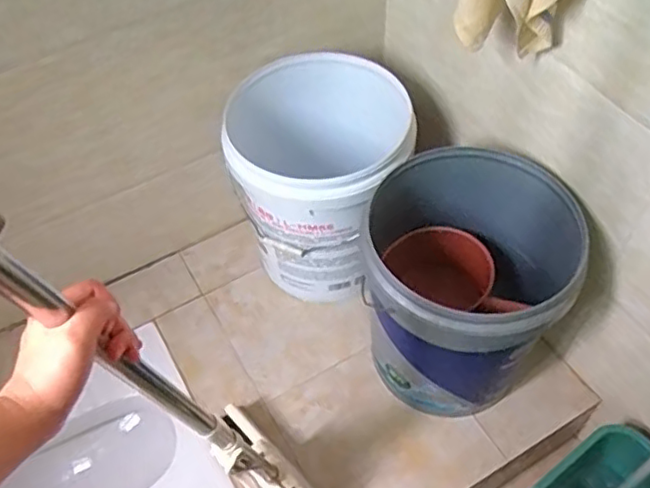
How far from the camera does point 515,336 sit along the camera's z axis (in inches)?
33.00

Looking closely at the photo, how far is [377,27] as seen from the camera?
117.2cm

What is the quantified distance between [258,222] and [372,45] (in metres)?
0.407

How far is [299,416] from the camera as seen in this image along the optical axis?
3.563 feet

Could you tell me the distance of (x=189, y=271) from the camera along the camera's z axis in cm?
127.0

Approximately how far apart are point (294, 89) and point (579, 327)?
624 mm

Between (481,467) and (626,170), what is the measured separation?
0.524 meters

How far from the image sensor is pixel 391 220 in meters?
1.029

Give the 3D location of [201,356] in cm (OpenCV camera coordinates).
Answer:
(-22.5, 20.5, 116.5)

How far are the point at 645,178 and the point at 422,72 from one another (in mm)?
460

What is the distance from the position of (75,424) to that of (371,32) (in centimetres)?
87.7

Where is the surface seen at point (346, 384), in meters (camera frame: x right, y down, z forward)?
(0.037, 0.244, 1.114)

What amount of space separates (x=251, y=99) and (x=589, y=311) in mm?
643

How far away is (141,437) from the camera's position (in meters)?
1.172

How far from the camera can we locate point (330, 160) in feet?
4.135

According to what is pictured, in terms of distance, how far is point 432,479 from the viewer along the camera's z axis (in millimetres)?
1025

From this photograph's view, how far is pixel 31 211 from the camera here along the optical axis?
102.6 cm

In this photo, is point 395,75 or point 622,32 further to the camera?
point 395,75

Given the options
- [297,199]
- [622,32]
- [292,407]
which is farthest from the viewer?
[292,407]

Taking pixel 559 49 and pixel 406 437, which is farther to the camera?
pixel 406 437

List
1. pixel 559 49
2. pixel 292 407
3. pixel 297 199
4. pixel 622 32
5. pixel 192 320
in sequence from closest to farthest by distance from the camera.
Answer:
pixel 622 32 → pixel 559 49 → pixel 297 199 → pixel 292 407 → pixel 192 320

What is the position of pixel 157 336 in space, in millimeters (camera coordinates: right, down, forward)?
(-309, 171, 1182)
